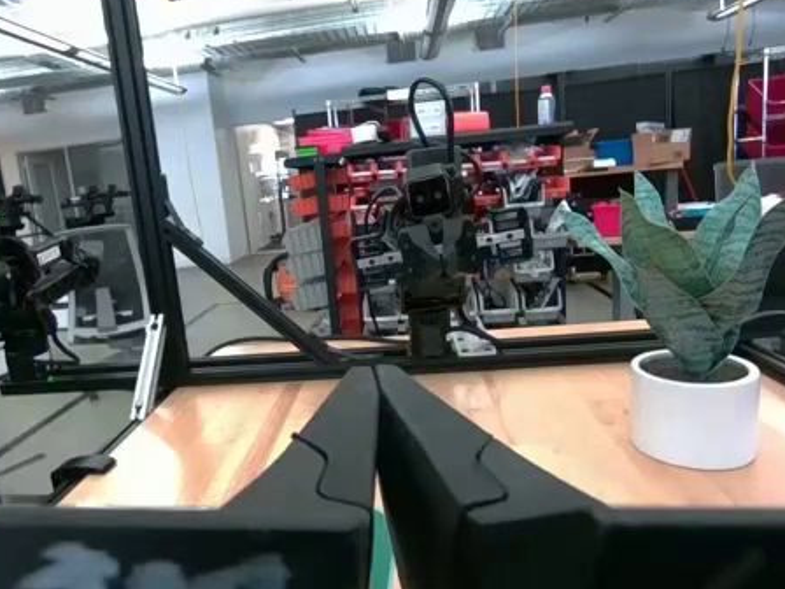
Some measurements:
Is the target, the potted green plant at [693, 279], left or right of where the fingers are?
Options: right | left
right
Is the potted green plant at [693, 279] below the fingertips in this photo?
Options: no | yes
no
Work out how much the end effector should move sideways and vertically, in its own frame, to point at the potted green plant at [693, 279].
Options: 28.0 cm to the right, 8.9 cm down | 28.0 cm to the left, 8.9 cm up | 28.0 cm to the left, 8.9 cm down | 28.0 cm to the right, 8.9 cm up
28.0 cm to the right, 8.9 cm down
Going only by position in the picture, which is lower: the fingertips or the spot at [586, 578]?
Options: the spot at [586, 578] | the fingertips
the spot at [586, 578]
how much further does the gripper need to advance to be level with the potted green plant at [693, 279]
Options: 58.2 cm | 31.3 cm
31.3 cm
